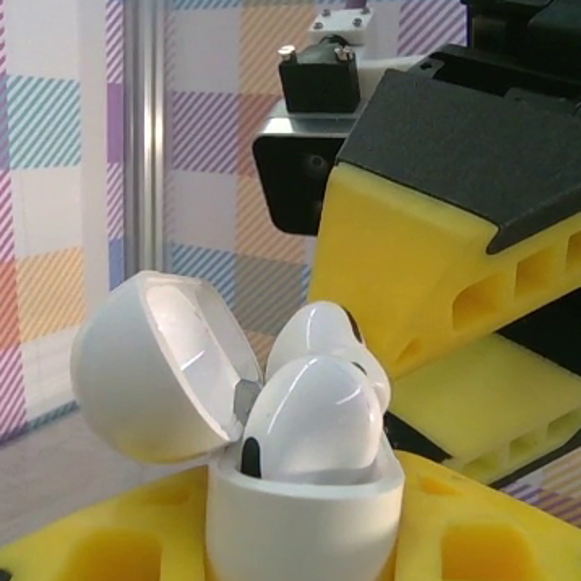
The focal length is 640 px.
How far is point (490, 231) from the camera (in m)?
0.099
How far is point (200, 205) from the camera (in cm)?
73.8
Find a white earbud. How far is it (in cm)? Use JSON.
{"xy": [314, 429], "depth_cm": 6.6}
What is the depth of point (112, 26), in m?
0.695
